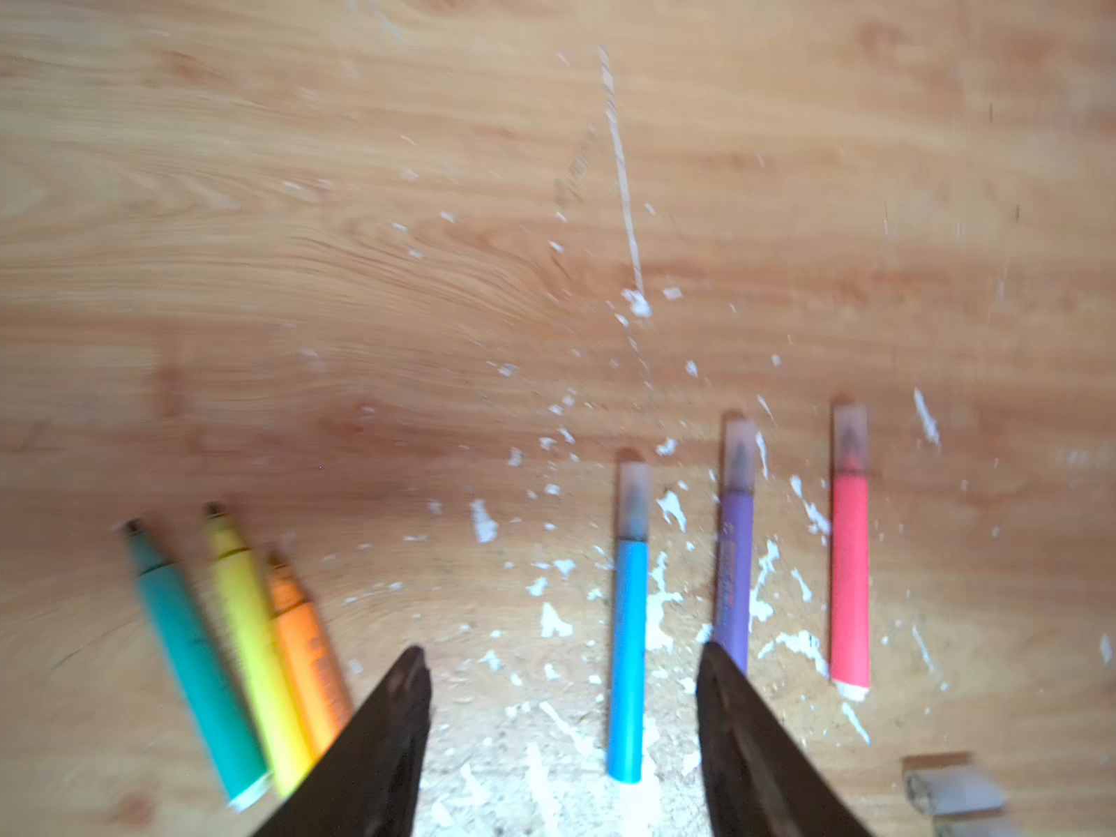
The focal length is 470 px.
1. Quick question, how long is the green pen at (192,653)?
approx. 0.123 metres
2. The fitted cap at (633,499) is how far from the camera?
approx. 0.229 metres
3. If I'm looking through this camera, how far away is the green pen at (192,653)?
approx. 0.196 metres
4. How long would a straight line from the green pen at (192,653) to the blue pen at (626,637) be?
approx. 0.186 metres
